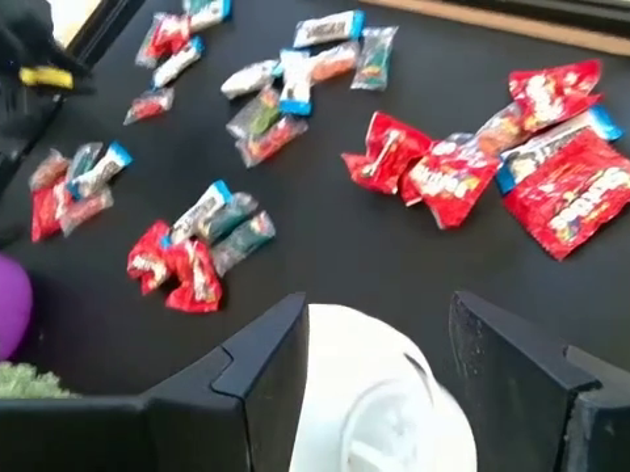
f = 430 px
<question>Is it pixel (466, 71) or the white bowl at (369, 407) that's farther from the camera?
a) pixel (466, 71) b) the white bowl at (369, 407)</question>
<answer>a</answer>
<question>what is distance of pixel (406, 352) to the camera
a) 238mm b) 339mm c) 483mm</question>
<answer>a</answer>
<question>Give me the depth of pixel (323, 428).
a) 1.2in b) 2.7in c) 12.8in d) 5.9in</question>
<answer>c</answer>
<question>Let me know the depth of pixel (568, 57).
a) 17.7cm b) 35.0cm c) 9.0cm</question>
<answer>b</answer>
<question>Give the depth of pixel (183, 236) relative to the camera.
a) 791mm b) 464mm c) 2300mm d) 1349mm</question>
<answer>b</answer>
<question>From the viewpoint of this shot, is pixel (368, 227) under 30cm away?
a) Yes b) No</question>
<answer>b</answer>
